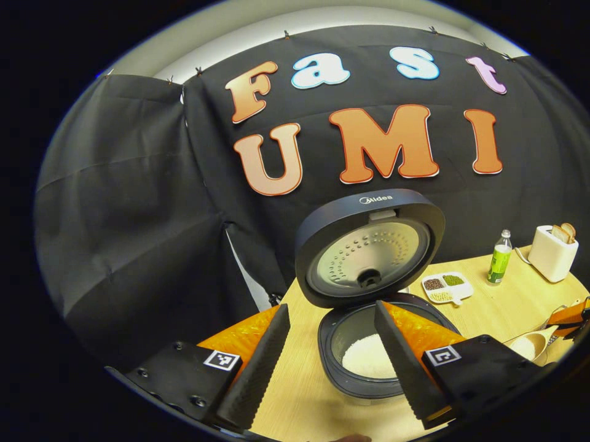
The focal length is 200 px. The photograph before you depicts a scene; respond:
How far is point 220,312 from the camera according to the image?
85.3 centimetres

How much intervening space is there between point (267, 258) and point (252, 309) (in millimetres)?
402

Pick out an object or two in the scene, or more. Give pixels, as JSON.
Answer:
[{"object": "spoon", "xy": [530, 345]}, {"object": "dark rice cooker", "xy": [342, 385]}]

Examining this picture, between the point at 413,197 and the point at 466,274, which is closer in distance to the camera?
the point at 413,197

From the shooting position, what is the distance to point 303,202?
2.591 feet

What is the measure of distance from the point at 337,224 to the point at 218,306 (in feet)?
3.022

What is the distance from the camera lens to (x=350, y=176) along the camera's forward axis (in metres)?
0.667

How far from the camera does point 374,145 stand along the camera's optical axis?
58.7 cm

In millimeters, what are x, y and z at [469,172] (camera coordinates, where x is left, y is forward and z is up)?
(-575, 446, 193)

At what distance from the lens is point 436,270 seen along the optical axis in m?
0.547

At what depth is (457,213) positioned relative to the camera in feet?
1.667

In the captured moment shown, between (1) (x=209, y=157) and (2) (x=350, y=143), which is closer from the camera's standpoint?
(2) (x=350, y=143)

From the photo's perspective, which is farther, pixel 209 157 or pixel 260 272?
pixel 260 272

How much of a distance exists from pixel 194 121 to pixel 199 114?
0.173 feet

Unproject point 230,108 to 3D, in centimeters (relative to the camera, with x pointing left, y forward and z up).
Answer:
(34.7, 78.6, 62.5)

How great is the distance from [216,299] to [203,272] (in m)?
0.179

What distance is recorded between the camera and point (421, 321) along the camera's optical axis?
89 millimetres

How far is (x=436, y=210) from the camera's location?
0.187 metres
